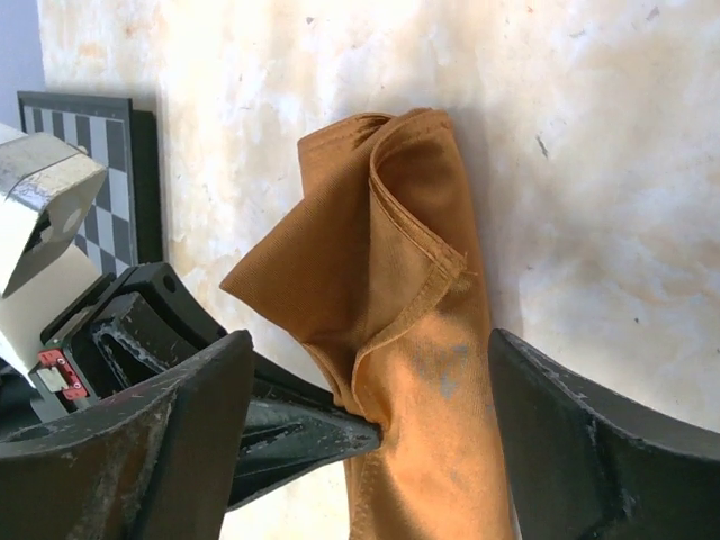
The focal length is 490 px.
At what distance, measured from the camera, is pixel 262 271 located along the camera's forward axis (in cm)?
17.5

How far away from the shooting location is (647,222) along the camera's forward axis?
0.436 feet

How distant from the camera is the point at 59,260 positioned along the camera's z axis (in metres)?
0.18

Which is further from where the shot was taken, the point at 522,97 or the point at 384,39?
the point at 384,39

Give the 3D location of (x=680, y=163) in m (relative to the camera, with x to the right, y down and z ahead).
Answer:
(0.085, -0.028, 0.125)

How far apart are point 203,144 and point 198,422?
0.24 meters

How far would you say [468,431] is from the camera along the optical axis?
0.18m

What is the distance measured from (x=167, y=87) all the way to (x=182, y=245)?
0.11 metres

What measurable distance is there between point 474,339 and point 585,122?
3.09 inches

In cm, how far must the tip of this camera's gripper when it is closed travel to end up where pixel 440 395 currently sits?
4.8

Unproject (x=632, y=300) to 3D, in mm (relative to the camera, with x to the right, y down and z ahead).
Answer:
(80, 9, 139)

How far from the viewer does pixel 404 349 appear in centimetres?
18.5

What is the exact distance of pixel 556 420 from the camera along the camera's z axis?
0.09 m

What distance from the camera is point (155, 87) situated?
13.65 inches

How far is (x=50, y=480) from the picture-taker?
58mm

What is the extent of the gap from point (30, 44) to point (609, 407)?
2.211 ft

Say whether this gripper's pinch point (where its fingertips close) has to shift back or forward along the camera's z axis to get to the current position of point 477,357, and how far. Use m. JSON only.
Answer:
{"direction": "forward", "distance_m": 0.021}

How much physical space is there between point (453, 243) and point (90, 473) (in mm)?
124

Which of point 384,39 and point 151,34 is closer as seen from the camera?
point 384,39

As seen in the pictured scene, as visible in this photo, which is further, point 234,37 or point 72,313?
point 234,37

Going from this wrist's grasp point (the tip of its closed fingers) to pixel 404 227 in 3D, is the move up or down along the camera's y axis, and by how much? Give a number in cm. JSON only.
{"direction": "up", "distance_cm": 3.5}

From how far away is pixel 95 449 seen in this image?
0.07 meters

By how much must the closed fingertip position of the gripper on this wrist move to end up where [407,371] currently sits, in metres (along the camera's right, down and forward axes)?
(0.015, 0.018, 0.038)

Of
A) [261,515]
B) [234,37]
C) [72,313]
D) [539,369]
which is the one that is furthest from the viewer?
[261,515]

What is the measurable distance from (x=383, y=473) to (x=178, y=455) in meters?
0.14

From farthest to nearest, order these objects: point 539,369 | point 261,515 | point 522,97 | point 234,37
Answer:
1. point 261,515
2. point 234,37
3. point 522,97
4. point 539,369

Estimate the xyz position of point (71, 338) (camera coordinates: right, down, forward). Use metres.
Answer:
(-0.093, 0.022, 0.160)
